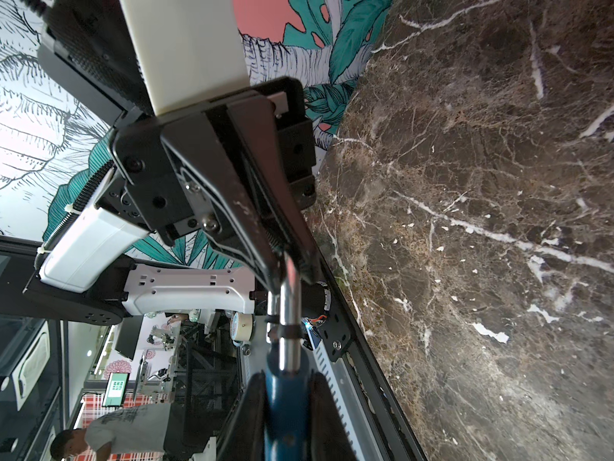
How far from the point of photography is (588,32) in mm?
247

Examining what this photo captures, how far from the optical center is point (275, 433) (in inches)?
2.52

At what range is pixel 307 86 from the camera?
59.6cm

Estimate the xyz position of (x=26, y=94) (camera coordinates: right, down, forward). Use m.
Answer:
(-0.528, -0.241, 0.444)

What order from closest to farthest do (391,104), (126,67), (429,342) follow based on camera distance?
(126,67), (429,342), (391,104)

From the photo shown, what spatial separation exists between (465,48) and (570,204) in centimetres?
22.8

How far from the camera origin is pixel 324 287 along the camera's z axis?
0.480 metres

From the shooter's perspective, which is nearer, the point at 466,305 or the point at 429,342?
the point at 466,305

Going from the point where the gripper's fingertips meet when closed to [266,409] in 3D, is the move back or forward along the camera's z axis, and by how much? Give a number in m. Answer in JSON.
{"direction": "back", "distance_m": 0.022}

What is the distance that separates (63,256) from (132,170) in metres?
0.253

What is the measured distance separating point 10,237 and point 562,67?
997mm

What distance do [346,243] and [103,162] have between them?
55.3 cm

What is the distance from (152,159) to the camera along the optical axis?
11.3cm

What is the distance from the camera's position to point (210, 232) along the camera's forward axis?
130 millimetres

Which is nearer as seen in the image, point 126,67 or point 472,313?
point 126,67

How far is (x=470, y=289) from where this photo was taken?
0.913 ft

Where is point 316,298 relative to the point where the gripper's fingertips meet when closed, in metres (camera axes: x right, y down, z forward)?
(0.025, 0.060, 0.367)

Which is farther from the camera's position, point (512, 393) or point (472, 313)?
point (472, 313)

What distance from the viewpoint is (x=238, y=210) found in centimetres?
8.5

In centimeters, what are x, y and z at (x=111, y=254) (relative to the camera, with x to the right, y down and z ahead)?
(-22.3, 2.5, 27.2)

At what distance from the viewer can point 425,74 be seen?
0.401 meters

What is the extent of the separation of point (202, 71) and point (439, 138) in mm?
323

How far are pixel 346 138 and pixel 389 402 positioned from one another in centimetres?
44.6

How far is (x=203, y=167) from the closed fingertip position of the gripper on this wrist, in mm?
81

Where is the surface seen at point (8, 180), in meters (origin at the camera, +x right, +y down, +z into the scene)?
(-0.642, -0.102, 0.498)

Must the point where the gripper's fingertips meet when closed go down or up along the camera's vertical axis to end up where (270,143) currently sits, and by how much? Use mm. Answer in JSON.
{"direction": "up", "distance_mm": 85}

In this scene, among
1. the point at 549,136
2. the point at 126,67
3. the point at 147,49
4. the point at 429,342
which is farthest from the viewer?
the point at 429,342
